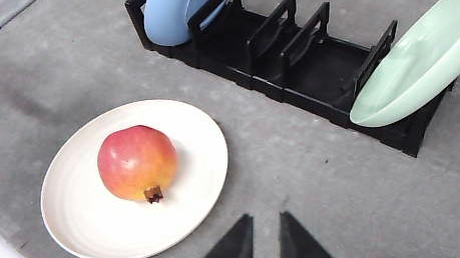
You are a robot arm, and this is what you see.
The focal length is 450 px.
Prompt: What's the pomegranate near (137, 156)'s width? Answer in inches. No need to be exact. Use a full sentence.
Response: The pomegranate near (137, 156) is approximately 3 inches in width.

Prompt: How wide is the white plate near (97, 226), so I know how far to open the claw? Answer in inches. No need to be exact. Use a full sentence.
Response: The width of the white plate near (97, 226) is 8 inches.

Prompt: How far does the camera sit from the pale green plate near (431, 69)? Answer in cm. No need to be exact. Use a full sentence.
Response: The pale green plate near (431, 69) lies at roughly 36 centimetres from the camera.

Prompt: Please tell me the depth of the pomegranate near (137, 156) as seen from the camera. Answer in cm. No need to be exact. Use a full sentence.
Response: The pomegranate near (137, 156) is at a depth of 46 centimetres.

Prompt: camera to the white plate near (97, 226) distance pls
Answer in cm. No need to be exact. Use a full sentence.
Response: In camera coordinates, the white plate near (97, 226) has a depth of 47 centimetres.

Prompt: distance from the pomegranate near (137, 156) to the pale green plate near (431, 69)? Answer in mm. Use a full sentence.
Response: The segment joining the pomegranate near (137, 156) and the pale green plate near (431, 69) has a length of 288 millimetres.

